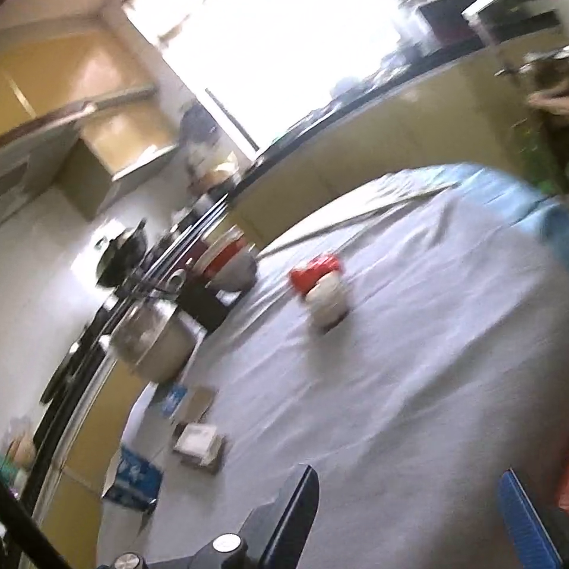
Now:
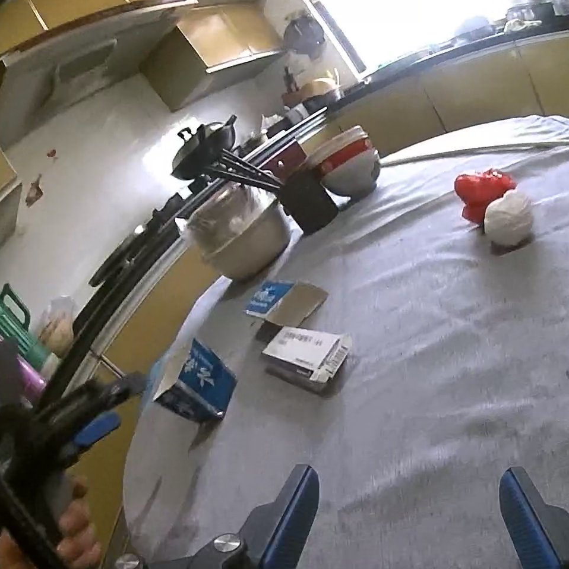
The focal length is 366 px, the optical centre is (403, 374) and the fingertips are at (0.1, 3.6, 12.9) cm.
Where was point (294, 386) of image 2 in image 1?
[196, 470]
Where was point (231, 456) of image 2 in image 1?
[163, 531]
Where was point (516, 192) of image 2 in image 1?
[329, 276]
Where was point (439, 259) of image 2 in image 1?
[287, 346]
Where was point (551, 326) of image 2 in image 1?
[349, 388]
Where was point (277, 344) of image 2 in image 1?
[182, 439]
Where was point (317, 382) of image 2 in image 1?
[204, 465]
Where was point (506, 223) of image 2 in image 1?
[320, 307]
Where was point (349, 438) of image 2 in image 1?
[227, 503]
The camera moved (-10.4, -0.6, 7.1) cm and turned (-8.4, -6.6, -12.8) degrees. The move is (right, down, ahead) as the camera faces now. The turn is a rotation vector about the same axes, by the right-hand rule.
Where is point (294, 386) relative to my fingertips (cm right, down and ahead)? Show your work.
In image 1: (196, 470)
Lens distortion: too large to triangulate
Depth by eye ≈ 31.5 cm
Right of the camera ≈ -9.7 cm
Down from the camera ≈ 1.0 cm
From the fingertips = (right, down, depth) - fingertips = (-9.7, 1.0, 31.5) - (0.1, 3.6, 12.9) = (-9.8, -2.6, 18.6) cm
Between the fingers? no
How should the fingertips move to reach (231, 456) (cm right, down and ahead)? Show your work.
In image 1: (163, 531)
Lens distortion: too large to triangulate
Depth by eye ≈ 29.8 cm
Right of the camera ≈ -15.6 cm
Down from the camera ≈ 7.4 cm
From the fingertips = (right, down, depth) - fingertips = (-15.6, 7.4, 29.8) - (0.1, 3.6, 12.9) = (-15.7, 3.8, 16.9) cm
Between the fingers? no
